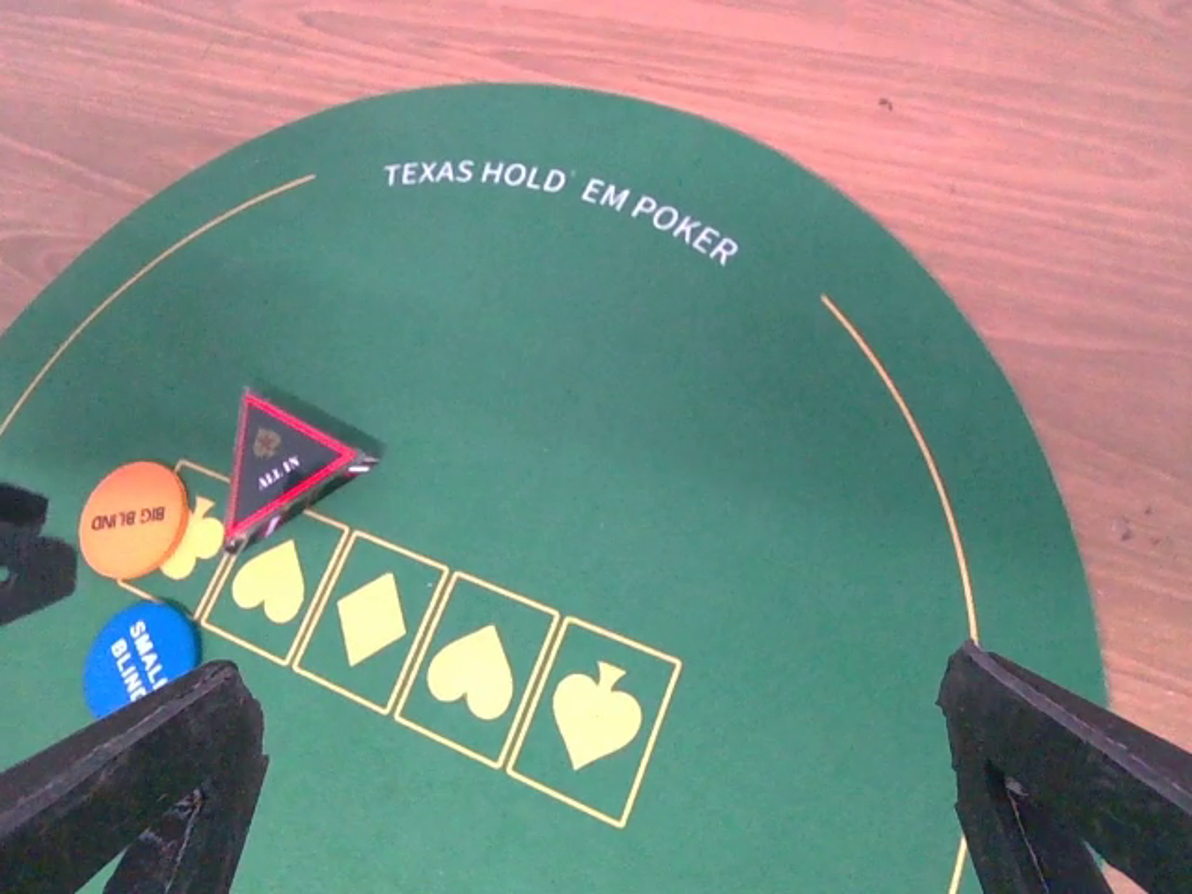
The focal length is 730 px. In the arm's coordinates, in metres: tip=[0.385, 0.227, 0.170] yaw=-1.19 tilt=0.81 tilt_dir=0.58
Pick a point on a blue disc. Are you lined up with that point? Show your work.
Blue disc: pixel (146, 647)
Where the gripper would land if lowered straight down: (696, 700)
Gap right in the picture: about -0.210 m
Gap up in the picture: about 0.019 m
Picture right, in the arm's axes = (cos(yaw), sin(yaw)) = (cos(-1.19), sin(-1.19)) = (0.372, -0.928)
Picture up, in the arm's axes = (-sin(yaw), cos(yaw)) = (0.928, 0.372)
Move = gap right * picture right + gap up * picture up = -0.210 * (0.372, -0.928) + 0.019 * (0.928, 0.372) = (-0.060, 0.202) m
Target = tip + move = (0.385, 0.227) + (-0.060, 0.202) = (0.325, 0.429) m
Length of the move = sqrt((-0.060)^2 + 0.202^2) = 0.211 m
Lined up (within 0.02 m)? 0.211 >= 0.02, so no
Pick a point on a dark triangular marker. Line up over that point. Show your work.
Dark triangular marker: pixel (287, 464)
Where the gripper would land if lowered straight down: (696, 700)
Gap right in the picture: about -0.153 m
Gap up in the picture: about 0.087 m
Picture right, in the arm's axes = (cos(yaw), sin(yaw)) = (cos(-1.19), sin(-1.19)) = (0.372, -0.928)
Picture up, in the arm's axes = (-sin(yaw), cos(yaw)) = (0.928, 0.372)
Move = gap right * picture right + gap up * picture up = -0.153 * (0.372, -0.928) + 0.087 * (0.928, 0.372) = (0.024, 0.174) m
Target = tip + move = (0.385, 0.227) + (0.024, 0.174) = (0.409, 0.401) m
Length of the move = sqrt(0.024^2 + 0.174^2) = 0.176 m
Already lined up (within 0.02 m)? 0.176 >= 0.02, so no
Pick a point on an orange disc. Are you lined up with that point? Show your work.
Orange disc: pixel (135, 516)
Where the gripper would land if lowered straight down: (696, 700)
Gap right in the picture: about -0.226 m
Gap up in the picture: about 0.071 m
Picture right, in the arm's axes = (cos(yaw), sin(yaw)) = (cos(-1.19), sin(-1.19)) = (0.372, -0.928)
Picture up, in the arm's axes = (-sin(yaw), cos(yaw)) = (0.928, 0.372)
Move = gap right * picture right + gap up * picture up = -0.226 * (0.372, -0.928) + 0.071 * (0.928, 0.372) = (-0.018, 0.236) m
Target = tip + move = (0.385, 0.227) + (-0.018, 0.236) = (0.367, 0.463) m
Length of the move = sqrt((-0.018)^2 + 0.236^2) = 0.237 m
Lined up (within 0.02 m)? 0.237 >= 0.02, so no
